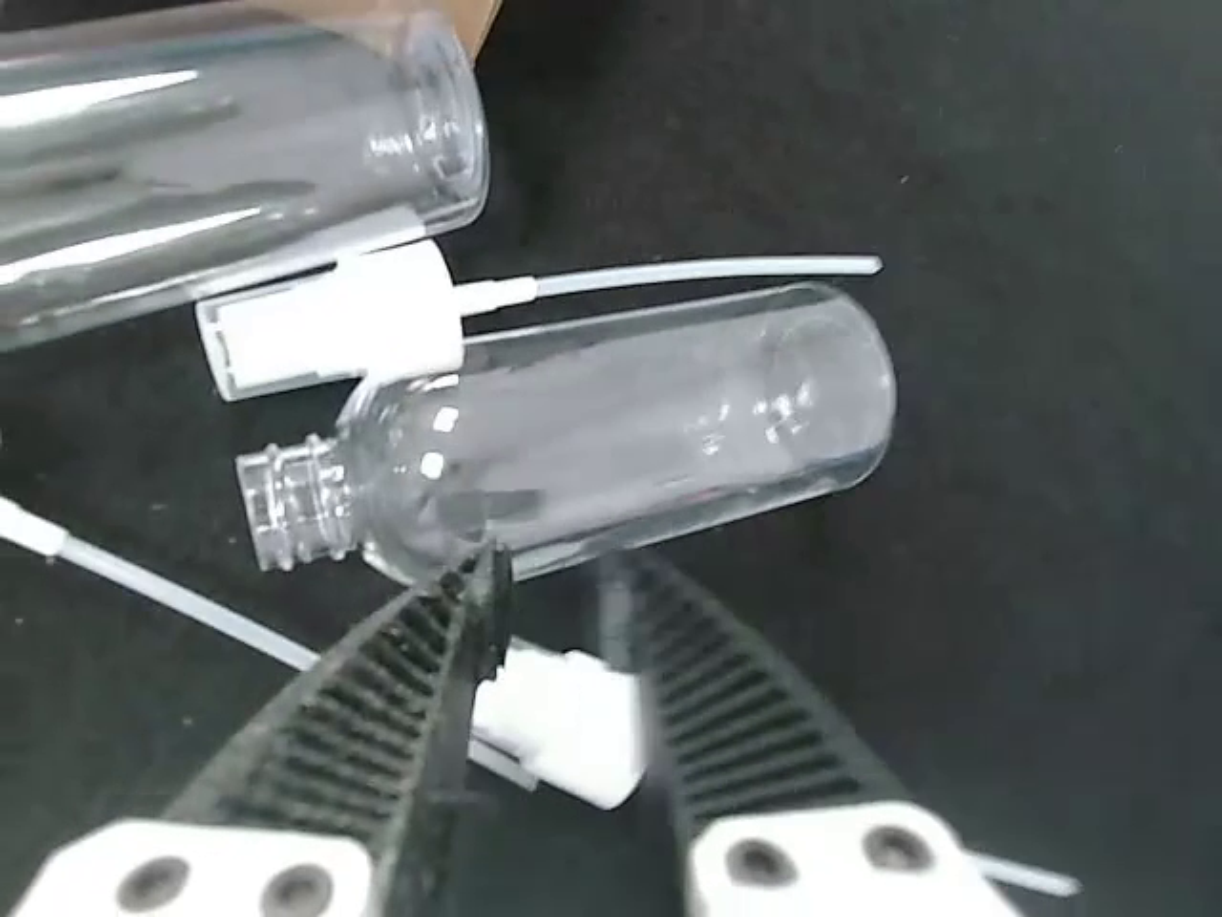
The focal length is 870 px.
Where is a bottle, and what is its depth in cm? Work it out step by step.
Position in the image: (587, 438)
Edges: (249, 521), (888, 361)
Span in pixels = √((888 − 249)² + (521 − 361)²) = 659 px
Real span ≈ 11.1 cm
Distance = focal length × real span ÷ span in pixels = 870 × 11.1 ÷ 659 = 14.7 cm
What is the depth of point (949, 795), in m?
0.188
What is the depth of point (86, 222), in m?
0.125
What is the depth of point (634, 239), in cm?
18.5
